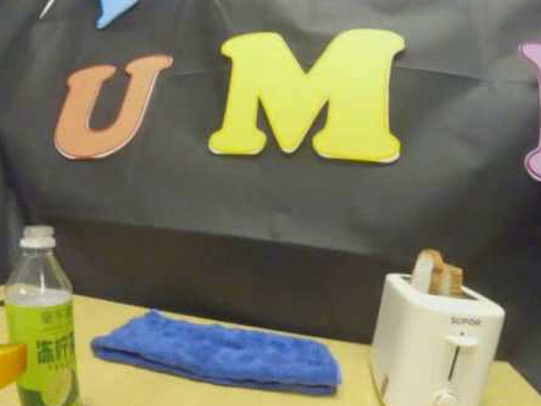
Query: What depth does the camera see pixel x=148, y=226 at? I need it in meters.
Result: 0.859m.
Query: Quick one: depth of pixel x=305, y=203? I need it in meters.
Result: 0.744m.
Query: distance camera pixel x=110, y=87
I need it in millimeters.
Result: 945mm.
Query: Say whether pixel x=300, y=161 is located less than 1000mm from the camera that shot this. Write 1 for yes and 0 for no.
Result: 1
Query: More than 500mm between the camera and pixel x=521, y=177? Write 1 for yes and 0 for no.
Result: 1
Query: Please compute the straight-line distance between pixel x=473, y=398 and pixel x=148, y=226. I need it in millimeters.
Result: 724mm.
